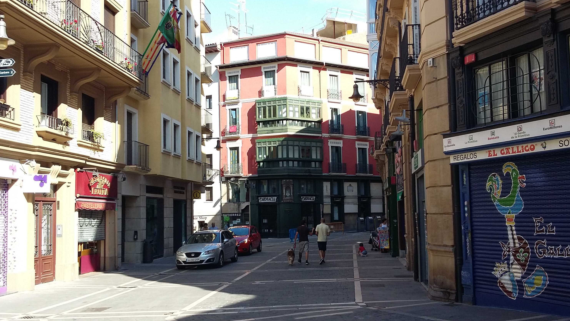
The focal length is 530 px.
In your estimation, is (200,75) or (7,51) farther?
(200,75)

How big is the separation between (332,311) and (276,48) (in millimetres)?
43704

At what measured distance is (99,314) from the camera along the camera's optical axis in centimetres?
1178

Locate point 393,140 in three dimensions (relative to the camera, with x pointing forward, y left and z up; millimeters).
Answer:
(24088, -4970, 896)

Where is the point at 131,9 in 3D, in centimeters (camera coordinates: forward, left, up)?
(2358, 679, 668)

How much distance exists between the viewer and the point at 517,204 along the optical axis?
10.3 meters

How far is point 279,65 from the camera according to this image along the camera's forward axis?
172 ft

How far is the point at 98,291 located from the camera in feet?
52.2

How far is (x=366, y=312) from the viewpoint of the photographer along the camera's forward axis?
10983mm

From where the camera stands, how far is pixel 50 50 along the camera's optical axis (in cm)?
1621

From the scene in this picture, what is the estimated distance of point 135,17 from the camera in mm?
23782

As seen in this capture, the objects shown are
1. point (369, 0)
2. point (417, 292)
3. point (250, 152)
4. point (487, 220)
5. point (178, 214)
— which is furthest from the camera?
point (250, 152)

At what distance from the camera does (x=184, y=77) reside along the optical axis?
99.4ft

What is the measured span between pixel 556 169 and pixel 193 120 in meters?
25.0

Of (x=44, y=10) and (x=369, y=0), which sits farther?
(x=369, y=0)

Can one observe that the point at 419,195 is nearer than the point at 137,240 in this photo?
Yes

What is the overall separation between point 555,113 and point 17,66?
14522 millimetres

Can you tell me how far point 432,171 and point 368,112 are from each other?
45132mm

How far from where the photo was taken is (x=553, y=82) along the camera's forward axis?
9405mm

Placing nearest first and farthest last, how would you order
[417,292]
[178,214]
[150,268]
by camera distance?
1. [417,292]
2. [150,268]
3. [178,214]

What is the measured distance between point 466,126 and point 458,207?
5.97 ft

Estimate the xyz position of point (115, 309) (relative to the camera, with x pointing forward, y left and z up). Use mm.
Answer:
(12366, 3971, -3492)

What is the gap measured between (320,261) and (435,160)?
11.3 meters
